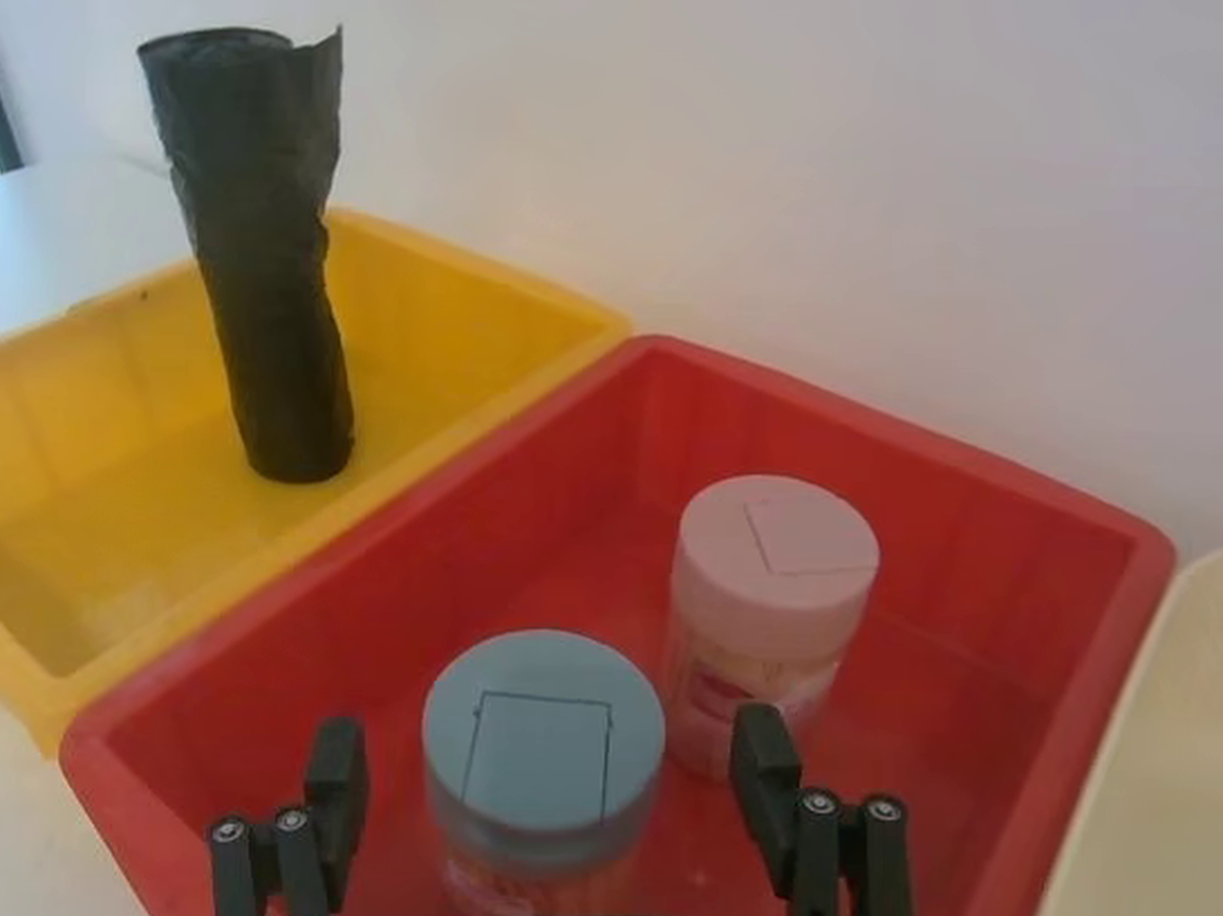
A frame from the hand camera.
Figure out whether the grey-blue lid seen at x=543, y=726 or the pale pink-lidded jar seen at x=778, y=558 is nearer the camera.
The grey-blue lid.
